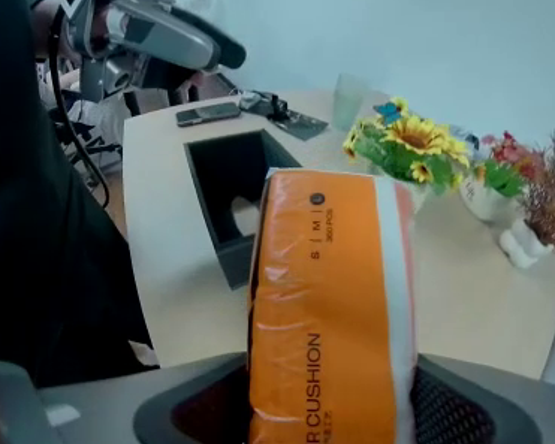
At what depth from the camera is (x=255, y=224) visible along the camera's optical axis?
0.351m

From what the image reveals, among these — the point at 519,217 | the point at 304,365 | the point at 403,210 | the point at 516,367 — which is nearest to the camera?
the point at 304,365

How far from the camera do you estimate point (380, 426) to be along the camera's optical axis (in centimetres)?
6.0

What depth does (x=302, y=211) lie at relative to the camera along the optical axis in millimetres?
107

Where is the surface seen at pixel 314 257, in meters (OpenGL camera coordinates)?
(0.016, -0.016, -0.097)

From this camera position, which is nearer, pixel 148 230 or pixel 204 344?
pixel 204 344

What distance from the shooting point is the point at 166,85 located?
21.8 cm

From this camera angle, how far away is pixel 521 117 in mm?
425

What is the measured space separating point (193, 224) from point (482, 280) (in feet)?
1.610

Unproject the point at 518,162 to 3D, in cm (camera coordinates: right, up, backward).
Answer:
(43.5, 13.1, -26.7)

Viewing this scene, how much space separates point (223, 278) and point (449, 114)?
935mm

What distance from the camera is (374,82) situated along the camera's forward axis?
3.046ft

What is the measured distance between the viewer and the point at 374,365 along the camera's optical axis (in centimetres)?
7.2

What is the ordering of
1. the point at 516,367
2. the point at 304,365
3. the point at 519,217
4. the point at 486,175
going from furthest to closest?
the point at 486,175
the point at 519,217
the point at 516,367
the point at 304,365

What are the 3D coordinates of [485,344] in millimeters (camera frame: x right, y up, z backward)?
(291, -176, -205)

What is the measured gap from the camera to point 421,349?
0.217m

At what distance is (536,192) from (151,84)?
61.8 cm

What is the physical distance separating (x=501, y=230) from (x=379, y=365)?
54.4 cm

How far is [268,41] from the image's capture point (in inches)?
63.17

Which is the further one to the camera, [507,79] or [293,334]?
[507,79]

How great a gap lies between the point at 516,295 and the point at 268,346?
47.0 centimetres

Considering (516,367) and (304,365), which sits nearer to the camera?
(304,365)

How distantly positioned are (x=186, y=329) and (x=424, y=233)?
1.295ft
